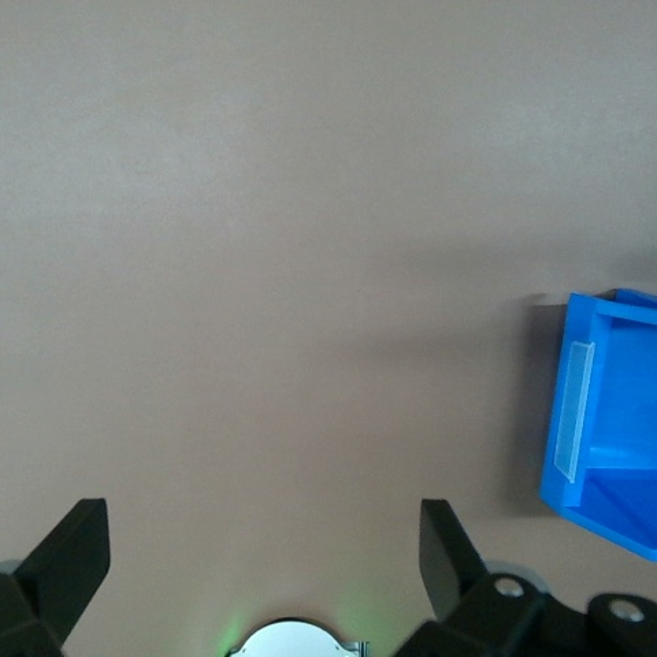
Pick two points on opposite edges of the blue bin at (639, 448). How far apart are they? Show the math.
True size ≈ 26.7 cm
Edge pixels: (636, 292), (636, 552)
Apparent size = 552 − 292 = 260 px
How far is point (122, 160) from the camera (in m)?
0.570
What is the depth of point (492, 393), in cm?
62.3
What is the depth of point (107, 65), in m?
0.547
